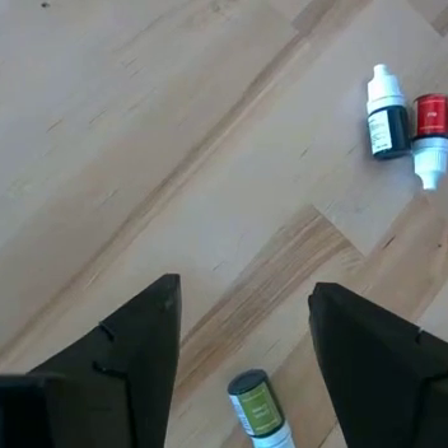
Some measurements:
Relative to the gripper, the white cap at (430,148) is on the right.
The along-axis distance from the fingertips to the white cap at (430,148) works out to 123 millimetres.
